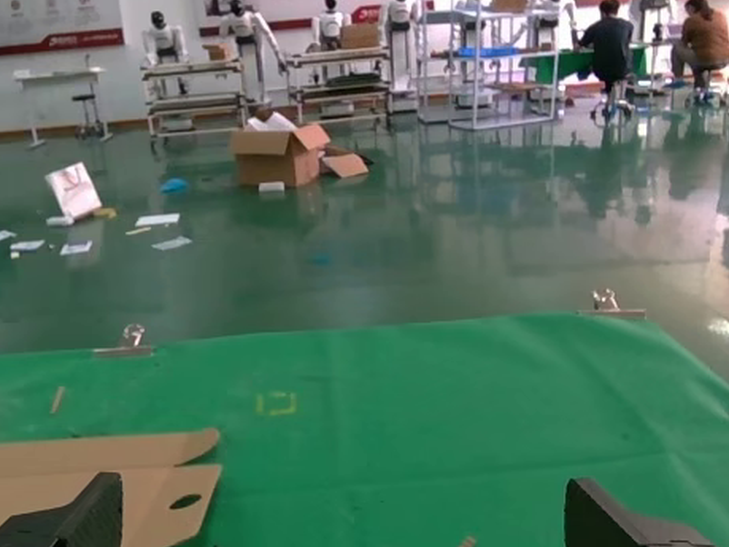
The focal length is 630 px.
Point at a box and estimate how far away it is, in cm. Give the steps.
Position in the image: (269, 156)
Endpoints: (237, 161), (317, 153)
Size in the image = √((317 − 237)² + (161 − 153)²) = 80 px
Real size ≈ 58.7 cm
Distance = focal length × real size ÷ size in the image = 630 × 58.7 ÷ 80 = 462.3 cm
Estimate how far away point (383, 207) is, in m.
4.007
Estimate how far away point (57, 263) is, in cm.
343.0
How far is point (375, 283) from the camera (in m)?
2.890
